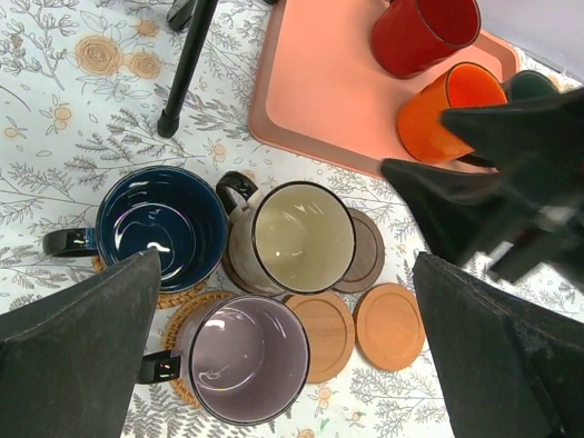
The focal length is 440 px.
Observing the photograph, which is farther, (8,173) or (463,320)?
(8,173)

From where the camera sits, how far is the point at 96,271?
0.360 meters

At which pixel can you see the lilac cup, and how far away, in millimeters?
(248, 358), 373 millimeters

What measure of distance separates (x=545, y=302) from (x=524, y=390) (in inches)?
22.60

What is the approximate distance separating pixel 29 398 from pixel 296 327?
260 millimetres

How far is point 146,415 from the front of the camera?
0.357 m

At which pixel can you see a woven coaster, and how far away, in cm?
[180,318], 37.7 cm

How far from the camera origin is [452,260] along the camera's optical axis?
233mm

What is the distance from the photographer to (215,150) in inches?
16.60

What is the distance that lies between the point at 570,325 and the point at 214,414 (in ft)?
0.826

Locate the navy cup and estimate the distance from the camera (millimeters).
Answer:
(161, 227), 372 millimeters

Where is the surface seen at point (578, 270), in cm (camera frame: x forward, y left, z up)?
(18.7, -12.4, -2.2)

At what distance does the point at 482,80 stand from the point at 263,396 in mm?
379

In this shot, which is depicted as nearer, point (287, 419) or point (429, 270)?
point (429, 270)

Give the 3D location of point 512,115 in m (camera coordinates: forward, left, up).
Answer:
(0.233, -0.119, 0.056)

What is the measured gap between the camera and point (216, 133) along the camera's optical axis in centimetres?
42.5

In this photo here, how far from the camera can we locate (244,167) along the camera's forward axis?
431mm

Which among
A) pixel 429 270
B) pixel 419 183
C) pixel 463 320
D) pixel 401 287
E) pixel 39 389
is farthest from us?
pixel 401 287

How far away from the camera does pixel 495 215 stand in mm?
183

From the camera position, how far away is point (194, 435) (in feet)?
1.214
